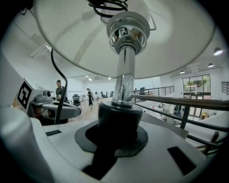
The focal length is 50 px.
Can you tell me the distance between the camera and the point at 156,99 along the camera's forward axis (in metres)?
0.67

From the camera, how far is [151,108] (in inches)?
32.45

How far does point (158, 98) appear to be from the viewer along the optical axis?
624mm

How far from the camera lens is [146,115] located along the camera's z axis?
2.294 feet

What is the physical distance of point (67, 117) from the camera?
97mm

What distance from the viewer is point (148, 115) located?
674mm

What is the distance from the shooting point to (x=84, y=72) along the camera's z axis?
2709 millimetres

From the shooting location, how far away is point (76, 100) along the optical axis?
11.497 feet
